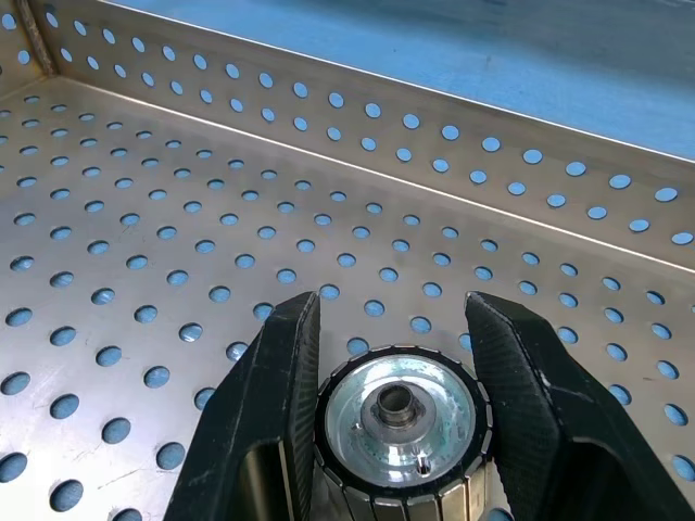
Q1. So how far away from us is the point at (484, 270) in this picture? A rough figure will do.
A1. 146 mm

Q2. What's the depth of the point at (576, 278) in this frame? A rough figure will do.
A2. 144 mm

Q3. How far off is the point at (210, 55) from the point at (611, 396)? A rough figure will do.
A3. 180 mm

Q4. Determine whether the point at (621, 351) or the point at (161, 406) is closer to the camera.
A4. The point at (161, 406)

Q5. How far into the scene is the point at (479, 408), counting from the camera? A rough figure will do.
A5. 83 mm

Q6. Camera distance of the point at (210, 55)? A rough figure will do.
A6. 175 mm

